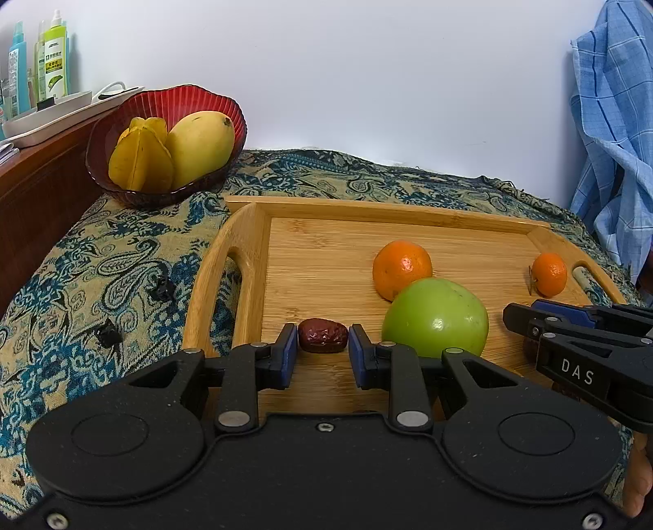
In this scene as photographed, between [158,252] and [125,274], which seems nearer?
[125,274]

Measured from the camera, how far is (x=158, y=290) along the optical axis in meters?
0.195

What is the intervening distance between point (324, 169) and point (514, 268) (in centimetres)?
28.4

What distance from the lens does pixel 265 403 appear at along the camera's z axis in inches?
5.71

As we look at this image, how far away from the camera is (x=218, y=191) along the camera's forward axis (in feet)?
1.085

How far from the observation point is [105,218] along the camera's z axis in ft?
0.975

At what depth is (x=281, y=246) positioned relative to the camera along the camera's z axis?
0.819ft

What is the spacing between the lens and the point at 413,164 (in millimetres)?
582

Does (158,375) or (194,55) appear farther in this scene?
(194,55)

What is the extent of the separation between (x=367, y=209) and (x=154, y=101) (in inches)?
14.63

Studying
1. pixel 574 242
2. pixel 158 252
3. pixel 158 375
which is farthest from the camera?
pixel 574 242

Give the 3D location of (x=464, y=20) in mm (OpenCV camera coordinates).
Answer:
(262, -445, 394)

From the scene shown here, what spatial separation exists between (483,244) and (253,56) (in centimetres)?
48.4

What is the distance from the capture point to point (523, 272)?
0.846 feet

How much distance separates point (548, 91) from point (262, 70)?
0.606 meters

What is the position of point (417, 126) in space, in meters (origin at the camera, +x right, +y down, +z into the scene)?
(0.181, -0.254, 0.536)

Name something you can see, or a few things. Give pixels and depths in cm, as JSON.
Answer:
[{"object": "red bowl", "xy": [172, 102], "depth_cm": 38.1}, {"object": "patterned cloth", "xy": [102, 277], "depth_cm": 21.3}, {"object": "orange", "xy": [402, 269], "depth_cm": 19.0}, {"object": "green apple", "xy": [436, 318], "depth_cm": 13.7}, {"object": "wooden tray", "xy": [253, 228], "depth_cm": 24.1}, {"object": "dark red date", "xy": [323, 341], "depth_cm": 15.3}]

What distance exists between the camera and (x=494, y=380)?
0.077 meters
